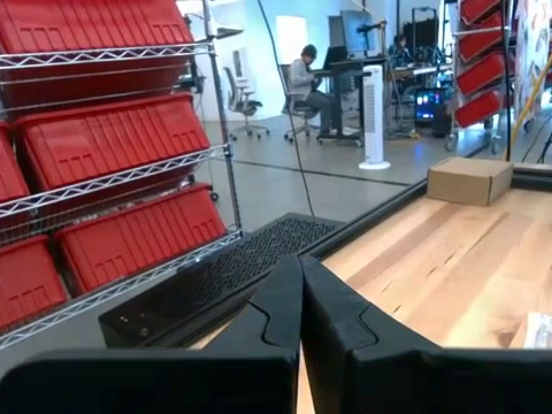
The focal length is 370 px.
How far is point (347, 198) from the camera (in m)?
2.823
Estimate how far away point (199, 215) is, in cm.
137.9
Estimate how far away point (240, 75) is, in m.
4.967
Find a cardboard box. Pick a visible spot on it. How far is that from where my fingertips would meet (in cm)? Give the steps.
Where the fingertips would meet: pixel (302, 275), depth ~ 11.0 cm
Cardboard box: pixel (467, 182), depth ~ 61.1 cm
Ahead = object depth - fingertip depth = 61.1 - 11.0 = 50.1 cm
Right of the fingertips ~ 32.0 cm
Down from the fingertips ~ -6.6 cm
Distance = sqrt(ahead**2 + right**2 + down**2) = sqrt(50.1**2 + 32.0**2 + (-6.6)**2) = 59.8 cm
